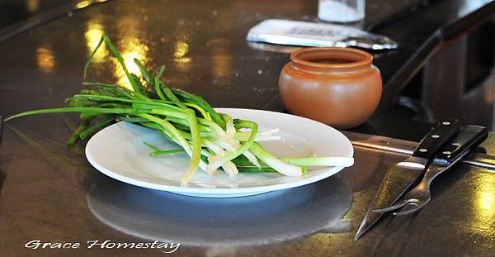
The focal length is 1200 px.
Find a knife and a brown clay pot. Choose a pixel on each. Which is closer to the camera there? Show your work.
Knife: at (407, 172), depth ≈ 101.5 cm
Brown clay pot: at (331, 85), depth ≈ 115.1 cm
Depths: 101.5 < 115.1
Answer: knife
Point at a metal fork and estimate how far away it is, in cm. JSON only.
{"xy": [437, 168], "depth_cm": 102.5}
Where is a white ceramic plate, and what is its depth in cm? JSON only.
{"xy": [170, 168], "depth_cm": 103.4}
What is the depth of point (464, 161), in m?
1.066
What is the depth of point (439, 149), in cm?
105.8
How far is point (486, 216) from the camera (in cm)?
96.2
